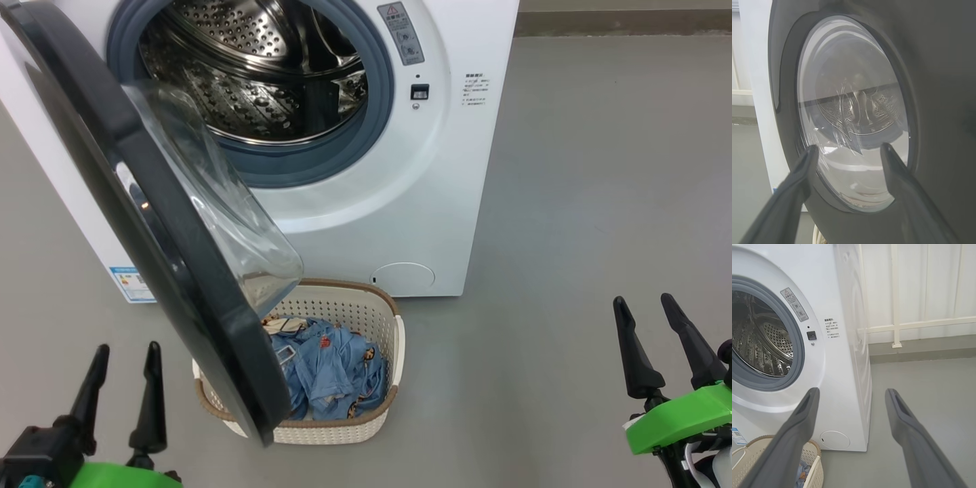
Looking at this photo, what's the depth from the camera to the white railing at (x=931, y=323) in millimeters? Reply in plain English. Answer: 1252 mm.
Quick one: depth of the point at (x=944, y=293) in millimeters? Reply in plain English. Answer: Approximately 1193 mm.
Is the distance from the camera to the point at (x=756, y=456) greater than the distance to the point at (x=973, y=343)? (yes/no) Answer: No
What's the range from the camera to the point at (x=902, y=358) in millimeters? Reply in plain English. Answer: Estimated at 1258 mm.
